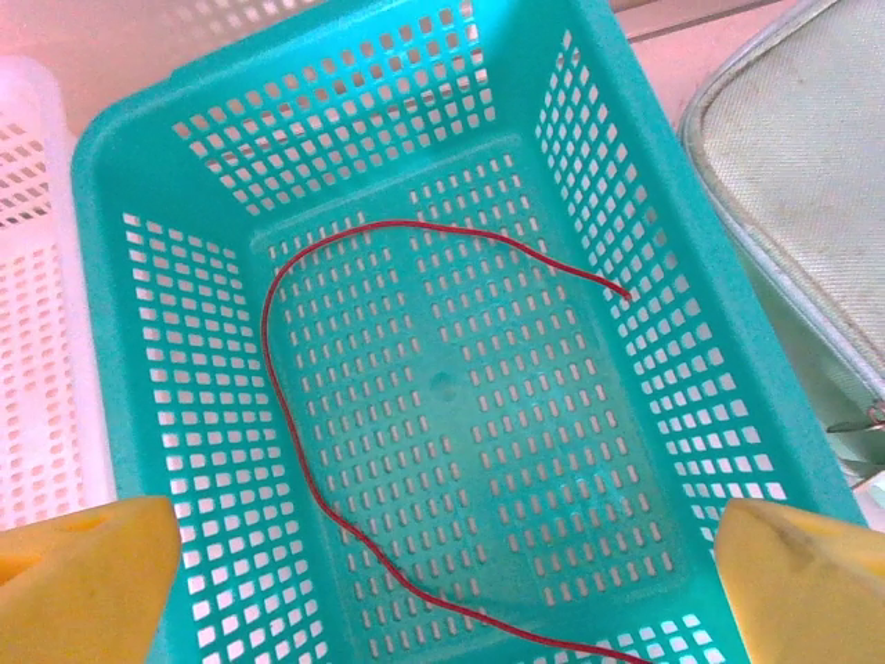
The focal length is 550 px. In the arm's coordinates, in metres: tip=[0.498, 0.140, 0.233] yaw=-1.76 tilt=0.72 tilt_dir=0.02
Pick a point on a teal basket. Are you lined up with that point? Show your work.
Teal basket: at (542, 441)
Spot straight below the gripper: (513, 483)
Gap right in the picture ~ 0.016 m
Gap up in the picture ~ 0.022 m
Picture right, in the arm's axes = (cos(yaw), sin(yaw)) = (cos(-1.76), sin(-1.76)) = (-0.188, -0.982)
Picture up, in the arm's axes = (-sin(yaw), cos(yaw)) = (0.982, -0.188)
Move = gap right * picture right + gap up * picture up = 0.016 * (-0.188, -0.982) + 0.022 * (0.982, -0.188) = (0.019, -0.020) m
Target = tip + move = (0.498, 0.140) + (0.019, -0.020) = (0.517, 0.120) m
Length of the move = sqrt(0.019**2 + (-0.020)**2) = 0.028 m
Lined up (within 0.02 m)? 0.028 >= 0.02, so no
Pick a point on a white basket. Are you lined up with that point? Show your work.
White basket: at (53, 441)
Spot straight below the gripper: (513, 483)
Gap right in the picture ~ -0.295 m
Gap up in the picture ~ 0.022 m
Picture right, in the arm's axes = (cos(yaw), sin(yaw)) = (cos(-1.76), sin(-1.76)) = (-0.188, -0.982)
Picture up, in the arm's axes = (-sin(yaw), cos(yaw)) = (0.982, -0.188)
Move = gap right * picture right + gap up * picture up = -0.295 * (-0.188, -0.982) + 0.022 * (0.982, -0.188) = (0.077, 0.286) m
Target = tip + move = (0.498, 0.140) + (0.077, 0.286) = (0.575, 0.426) m
Length of the move = sqrt(0.077**2 + 0.286**2) = 0.296 m
Lined up (within 0.02 m)? 0.296 >= 0.02, so no
